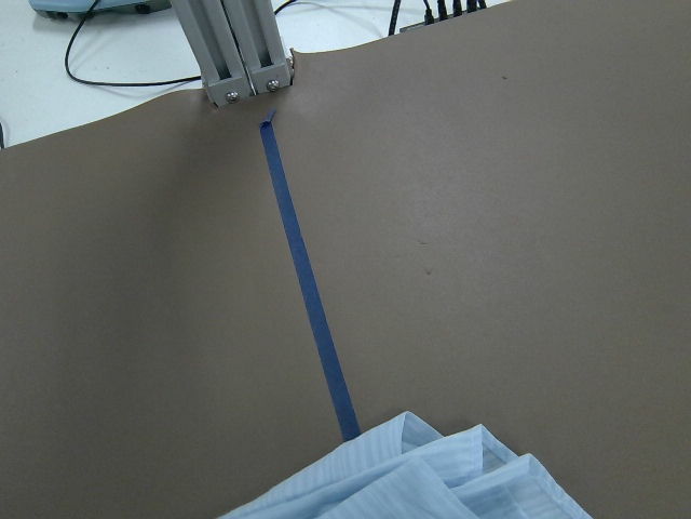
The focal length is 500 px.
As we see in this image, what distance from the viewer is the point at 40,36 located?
639 mm

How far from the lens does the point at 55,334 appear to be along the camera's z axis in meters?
0.32

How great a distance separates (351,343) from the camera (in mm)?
293

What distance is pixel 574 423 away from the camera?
259mm

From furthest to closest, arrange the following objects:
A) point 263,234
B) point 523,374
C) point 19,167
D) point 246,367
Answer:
point 19,167 > point 263,234 > point 246,367 > point 523,374

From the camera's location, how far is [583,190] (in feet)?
1.07

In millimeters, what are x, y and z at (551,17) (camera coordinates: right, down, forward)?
(166, -195, 405)

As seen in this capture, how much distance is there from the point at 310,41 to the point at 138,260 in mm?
362

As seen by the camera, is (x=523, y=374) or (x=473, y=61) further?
(x=473, y=61)

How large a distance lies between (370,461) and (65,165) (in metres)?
0.32

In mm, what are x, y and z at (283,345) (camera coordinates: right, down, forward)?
(-38, 52, 298)

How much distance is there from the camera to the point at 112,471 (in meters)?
0.27

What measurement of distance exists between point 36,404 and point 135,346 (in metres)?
0.07

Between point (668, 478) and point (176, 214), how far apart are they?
0.33 metres

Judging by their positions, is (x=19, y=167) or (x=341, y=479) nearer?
(x=341, y=479)

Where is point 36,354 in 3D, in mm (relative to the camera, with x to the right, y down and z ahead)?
(-195, 60, 313)

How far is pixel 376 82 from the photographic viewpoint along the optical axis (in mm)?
391

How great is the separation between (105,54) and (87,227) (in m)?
0.36

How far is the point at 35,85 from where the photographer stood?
596mm

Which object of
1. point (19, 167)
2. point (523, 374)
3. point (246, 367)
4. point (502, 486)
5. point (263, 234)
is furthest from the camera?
point (19, 167)

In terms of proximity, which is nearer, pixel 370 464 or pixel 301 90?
pixel 370 464

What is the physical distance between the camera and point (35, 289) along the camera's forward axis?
336 mm

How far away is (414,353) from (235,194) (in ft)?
0.55
